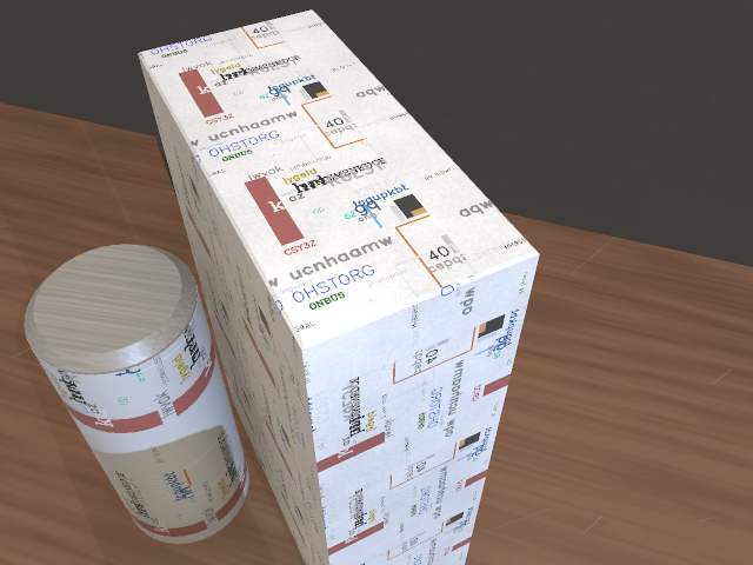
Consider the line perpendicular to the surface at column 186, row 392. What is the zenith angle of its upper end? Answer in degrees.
90
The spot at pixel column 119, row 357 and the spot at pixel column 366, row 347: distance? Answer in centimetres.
9.5
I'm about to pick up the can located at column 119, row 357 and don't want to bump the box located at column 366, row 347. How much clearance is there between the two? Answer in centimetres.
0.6
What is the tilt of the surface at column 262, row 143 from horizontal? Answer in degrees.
0
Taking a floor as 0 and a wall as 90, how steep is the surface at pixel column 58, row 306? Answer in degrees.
0
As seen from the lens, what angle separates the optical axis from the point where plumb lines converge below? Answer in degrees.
42
